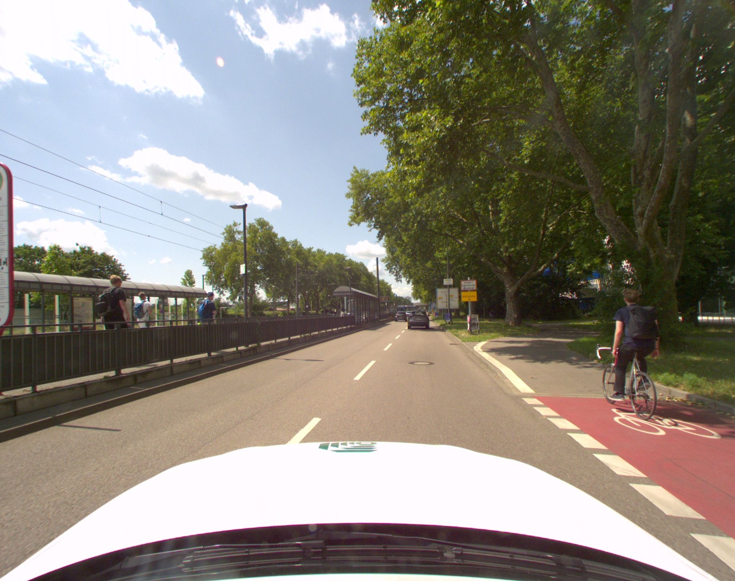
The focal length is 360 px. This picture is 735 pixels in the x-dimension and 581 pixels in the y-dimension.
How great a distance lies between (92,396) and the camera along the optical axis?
17.8 feet

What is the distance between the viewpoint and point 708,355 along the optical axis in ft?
31.8

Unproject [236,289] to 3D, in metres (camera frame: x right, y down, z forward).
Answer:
(-22.72, -0.09, 59.98)

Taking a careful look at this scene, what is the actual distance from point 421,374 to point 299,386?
3269 mm

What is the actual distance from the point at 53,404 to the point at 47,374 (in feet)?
1.44

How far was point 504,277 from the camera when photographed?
96.7 feet

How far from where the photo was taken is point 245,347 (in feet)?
36.8

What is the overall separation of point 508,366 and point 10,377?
32.7ft

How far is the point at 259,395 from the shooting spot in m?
6.38

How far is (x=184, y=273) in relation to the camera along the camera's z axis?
51.8m

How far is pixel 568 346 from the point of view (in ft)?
44.8

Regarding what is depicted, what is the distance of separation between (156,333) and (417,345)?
11472 mm

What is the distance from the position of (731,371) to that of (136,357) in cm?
1172

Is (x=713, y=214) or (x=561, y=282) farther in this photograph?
(x=561, y=282)

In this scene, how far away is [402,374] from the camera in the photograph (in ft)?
28.4

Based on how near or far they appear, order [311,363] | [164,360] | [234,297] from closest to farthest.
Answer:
[164,360] → [311,363] → [234,297]

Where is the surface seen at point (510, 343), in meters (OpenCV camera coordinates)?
(6.24, 2.31, 16.01)

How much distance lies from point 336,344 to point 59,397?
11.7 m

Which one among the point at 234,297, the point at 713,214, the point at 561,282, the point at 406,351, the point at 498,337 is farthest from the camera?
the point at 234,297

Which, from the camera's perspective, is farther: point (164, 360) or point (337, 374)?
point (337, 374)

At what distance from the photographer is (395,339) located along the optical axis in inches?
769

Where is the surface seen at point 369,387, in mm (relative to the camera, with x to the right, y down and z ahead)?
(13, 1952, 7187)

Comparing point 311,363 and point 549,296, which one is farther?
point 549,296
